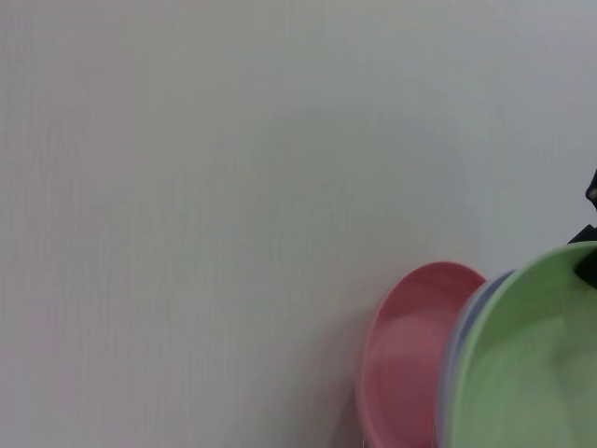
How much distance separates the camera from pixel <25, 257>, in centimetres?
36 cm.
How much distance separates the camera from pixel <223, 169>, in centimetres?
42 cm.
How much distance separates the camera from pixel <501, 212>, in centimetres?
57 cm.
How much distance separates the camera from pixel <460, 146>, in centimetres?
54 cm.
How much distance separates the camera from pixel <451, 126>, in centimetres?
54 cm.
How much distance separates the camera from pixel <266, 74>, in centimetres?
44 cm.
